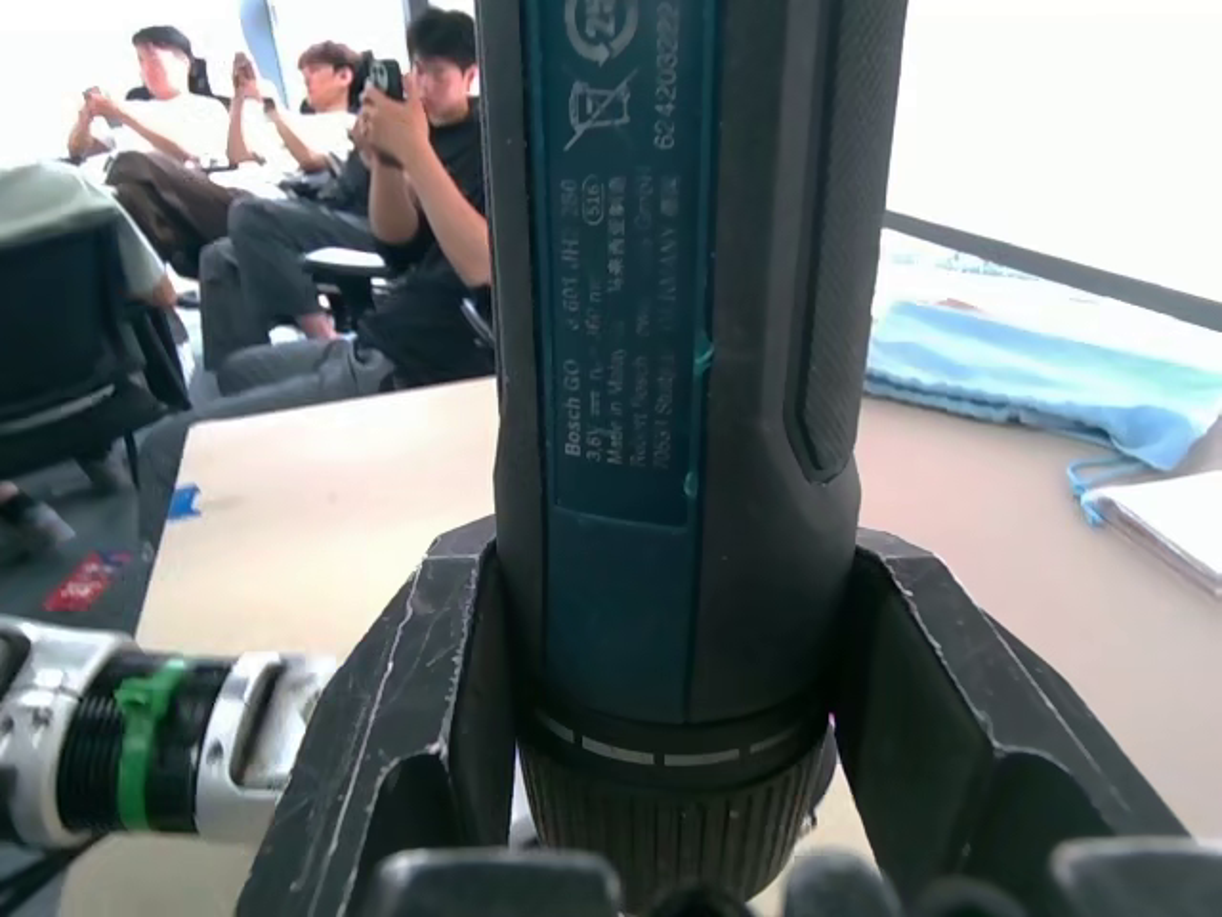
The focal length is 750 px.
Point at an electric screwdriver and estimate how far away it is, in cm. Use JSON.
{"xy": [690, 157], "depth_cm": 5.7}
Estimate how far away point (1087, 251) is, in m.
0.819
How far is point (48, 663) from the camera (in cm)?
23.0
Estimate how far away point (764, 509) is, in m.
0.065
